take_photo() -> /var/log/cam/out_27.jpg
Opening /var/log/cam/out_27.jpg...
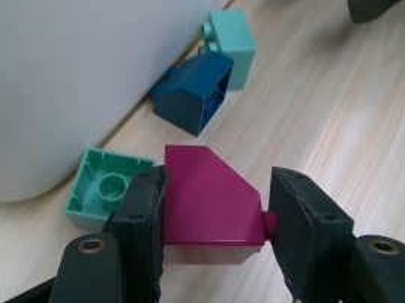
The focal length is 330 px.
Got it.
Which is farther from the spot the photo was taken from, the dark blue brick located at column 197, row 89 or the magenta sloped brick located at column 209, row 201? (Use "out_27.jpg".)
The dark blue brick.
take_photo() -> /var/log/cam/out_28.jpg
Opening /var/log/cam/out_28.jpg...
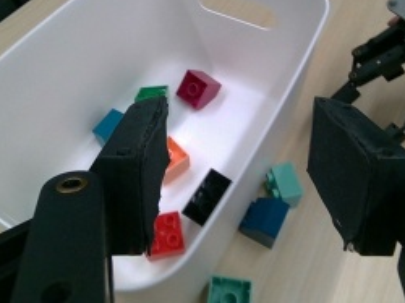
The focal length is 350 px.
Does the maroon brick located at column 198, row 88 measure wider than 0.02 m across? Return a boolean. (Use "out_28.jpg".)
True
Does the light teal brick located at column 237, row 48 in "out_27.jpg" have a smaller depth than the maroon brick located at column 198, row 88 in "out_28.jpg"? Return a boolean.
True
